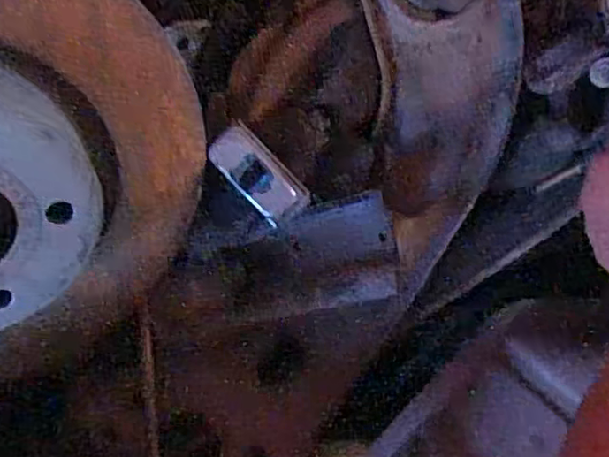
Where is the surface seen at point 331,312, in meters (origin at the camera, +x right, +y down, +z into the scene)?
(0.020, 0.064, 0.488)

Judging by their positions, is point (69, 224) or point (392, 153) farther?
point (392, 153)

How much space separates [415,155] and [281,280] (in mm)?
136

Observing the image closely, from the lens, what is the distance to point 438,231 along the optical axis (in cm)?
47.8

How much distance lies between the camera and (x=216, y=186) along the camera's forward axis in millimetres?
431

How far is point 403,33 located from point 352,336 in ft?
0.748

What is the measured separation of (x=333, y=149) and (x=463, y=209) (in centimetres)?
10.6

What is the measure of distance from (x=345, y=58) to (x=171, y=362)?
0.263 m

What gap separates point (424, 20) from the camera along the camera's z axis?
0.458m

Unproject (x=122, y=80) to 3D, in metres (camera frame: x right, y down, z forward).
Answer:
(-0.101, -0.082, 0.357)

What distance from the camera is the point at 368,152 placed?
18.44 inches

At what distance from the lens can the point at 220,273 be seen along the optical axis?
47.5 centimetres

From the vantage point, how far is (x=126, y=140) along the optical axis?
1.256 feet

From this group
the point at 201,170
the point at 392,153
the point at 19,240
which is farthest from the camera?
the point at 392,153

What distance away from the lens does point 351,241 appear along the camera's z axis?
448mm

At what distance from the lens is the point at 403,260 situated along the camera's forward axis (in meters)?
0.479

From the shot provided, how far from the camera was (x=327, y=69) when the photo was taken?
0.460 meters

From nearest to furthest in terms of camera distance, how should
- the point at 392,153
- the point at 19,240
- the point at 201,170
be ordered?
the point at 19,240, the point at 201,170, the point at 392,153

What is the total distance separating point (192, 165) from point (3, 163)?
0.122m

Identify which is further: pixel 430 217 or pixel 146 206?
pixel 430 217

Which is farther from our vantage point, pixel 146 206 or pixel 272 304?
pixel 272 304

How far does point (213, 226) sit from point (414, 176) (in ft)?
0.495

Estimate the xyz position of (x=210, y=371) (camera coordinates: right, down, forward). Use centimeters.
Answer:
(-7.3, 11.2, 50.2)
